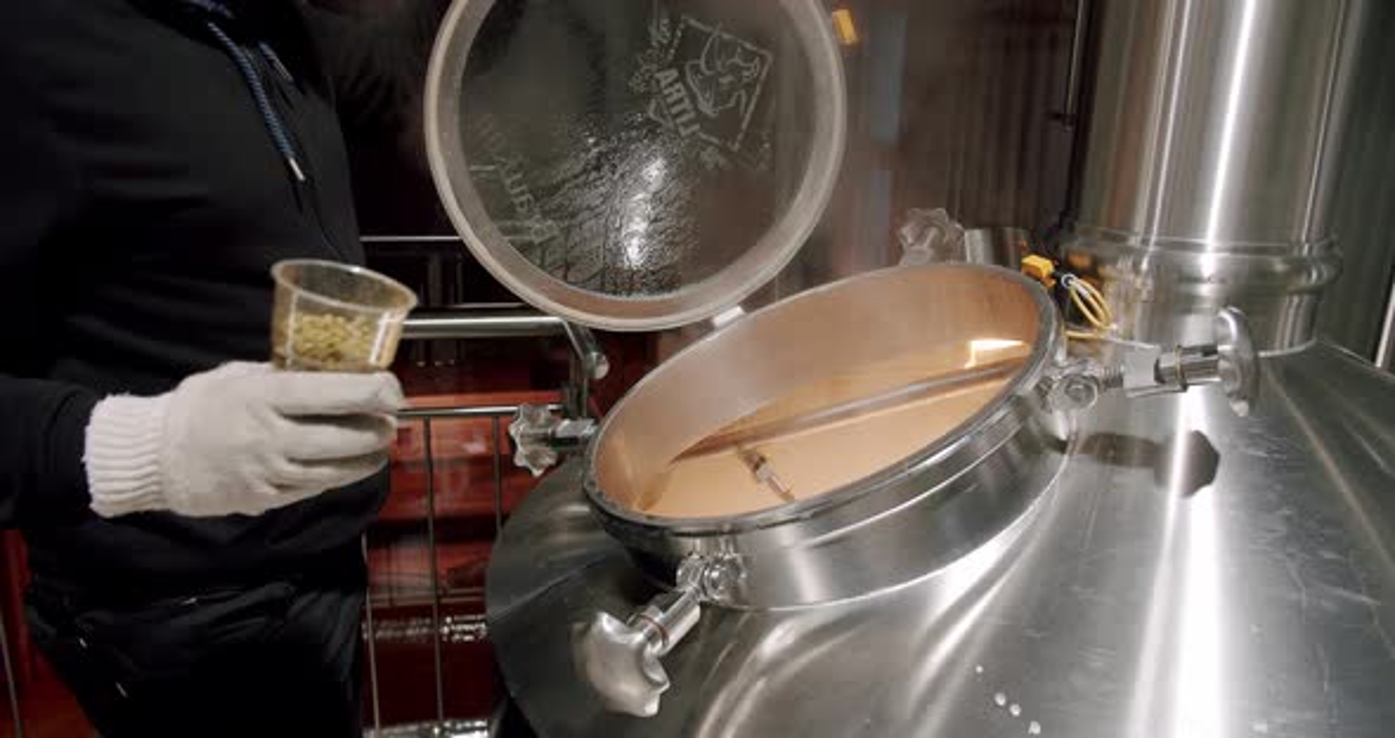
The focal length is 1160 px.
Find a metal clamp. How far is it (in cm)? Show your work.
Location: (1171, 370)
Edges: (1048, 391), (1259, 355)
Apparent size = sqrt((1259 - 1048)^2 + (391 - 355)^2) = 214 px
Real size: about 15.9 cm
Distance = focal length * real size / apparent size = 1160 * 15.9 / 214 = 86.2 cm
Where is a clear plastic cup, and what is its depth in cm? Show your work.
Location: (336, 318)
Edges: (273, 313), (403, 320)
Apparent size = sqrt((403 - 273)^2 + (320 - 313)^2) = 130 px
Real size: about 7.7 cm
Distance = focal length * real size / apparent size = 1160 * 7.7 / 130 = 68.7 cm
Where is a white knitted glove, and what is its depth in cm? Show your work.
Location: (239, 441)
Edges: (86, 464), (403, 403)
Apparent size = sqrt((403 - 86)^2 + (464 - 403)^2) = 323 px
Real size: about 21.6 cm
Distance = focal length * real size / apparent size = 1160 * 21.6 / 323 = 77.6 cm
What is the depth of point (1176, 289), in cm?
103.0
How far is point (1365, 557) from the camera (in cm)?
82.4
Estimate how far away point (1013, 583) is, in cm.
82.6
